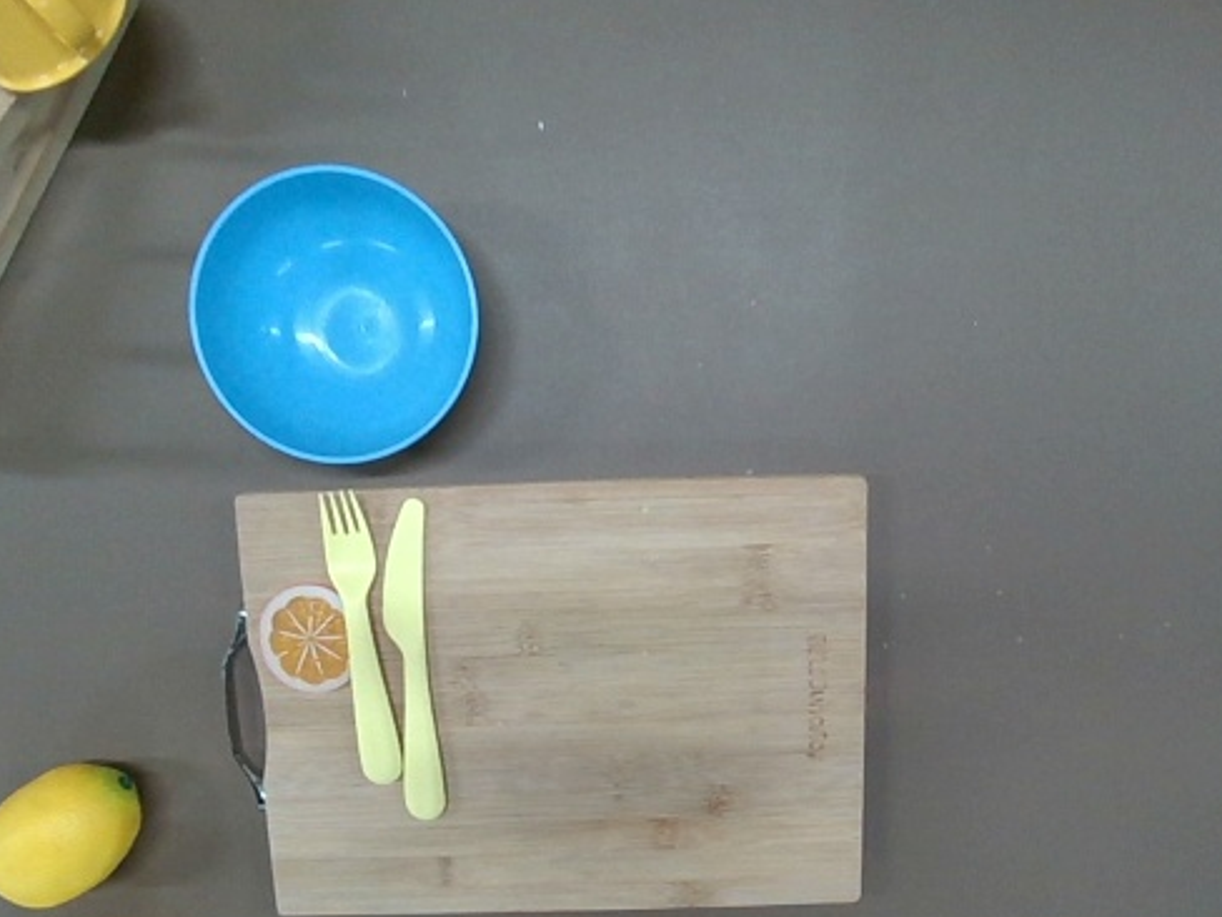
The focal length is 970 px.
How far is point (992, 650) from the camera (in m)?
0.530
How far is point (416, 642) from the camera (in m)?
0.513
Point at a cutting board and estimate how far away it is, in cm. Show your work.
Pixel: (649, 640)
Edges: (264, 700), (862, 691)
Span in the image = √((862 − 264)² + (700 − 691)²) = 598 px
Actual span ≈ 32.2 cm
Depth = focal length × actual span / span in the image = 970 × 32.2 / 598 = 52.2 cm
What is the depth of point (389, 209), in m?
0.455
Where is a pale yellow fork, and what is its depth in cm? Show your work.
Pixel: (349, 539)
Edges: (340, 492), (388, 781)
Span in the image = √((388 − 340)² + (781 − 492)²) = 293 px
Actual span ≈ 15.6 cm
Depth = focal length × actual span / span in the image = 970 × 15.6 / 293 = 51.6 cm
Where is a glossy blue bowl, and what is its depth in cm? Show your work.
Pixel: (331, 286)
Edges: (333, 166), (333, 462)
Span in the image = 462 − 166 = 296 px
Actual span ≈ 13.5 cm
Depth = focal length × actual span / span in the image = 970 × 13.5 / 296 = 44.2 cm
